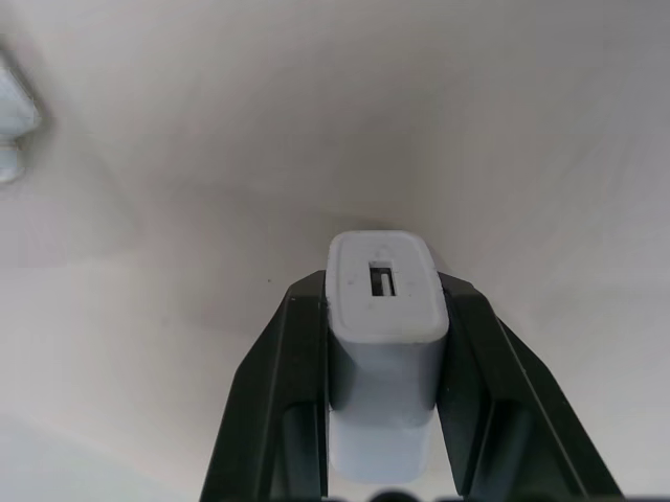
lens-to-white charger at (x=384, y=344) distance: 7 cm
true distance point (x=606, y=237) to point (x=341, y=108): 7 cm
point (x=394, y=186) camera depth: 10 cm
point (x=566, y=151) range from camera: 9 cm
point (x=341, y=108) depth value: 9 cm
